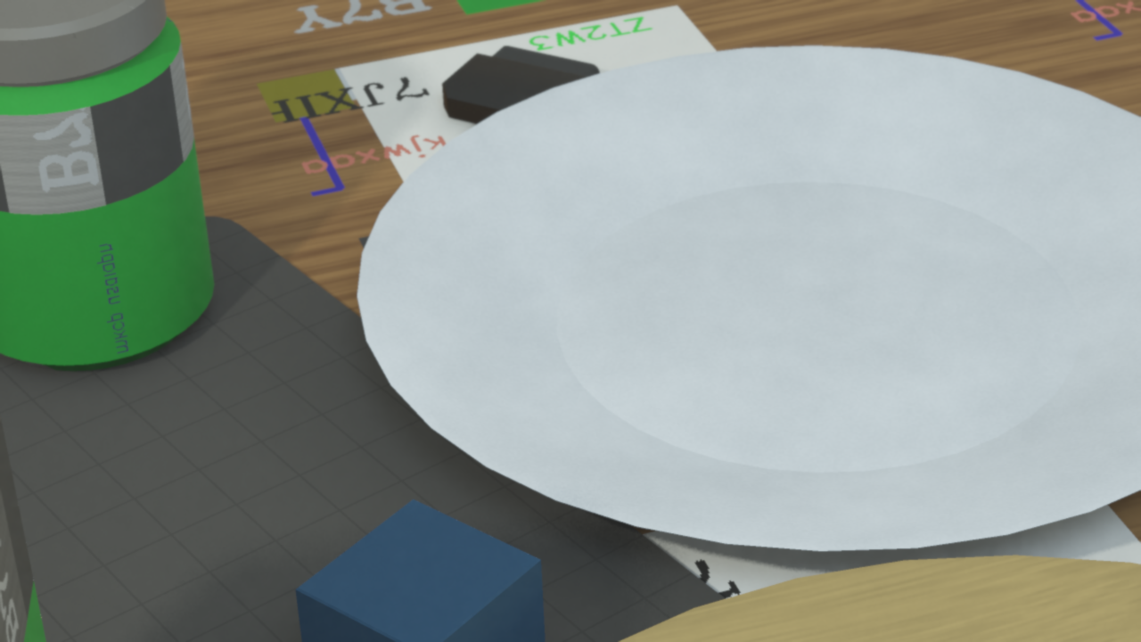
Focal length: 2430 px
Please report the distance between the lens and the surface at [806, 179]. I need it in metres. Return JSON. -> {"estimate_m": 0.670}
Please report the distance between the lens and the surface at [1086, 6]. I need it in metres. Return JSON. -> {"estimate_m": 0.761}
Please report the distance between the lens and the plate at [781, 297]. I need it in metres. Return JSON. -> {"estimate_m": 0.622}
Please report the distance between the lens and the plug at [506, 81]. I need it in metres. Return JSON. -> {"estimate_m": 0.713}
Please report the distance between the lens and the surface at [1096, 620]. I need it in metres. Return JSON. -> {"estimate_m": 0.494}
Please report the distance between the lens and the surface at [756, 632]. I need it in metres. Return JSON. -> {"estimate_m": 0.492}
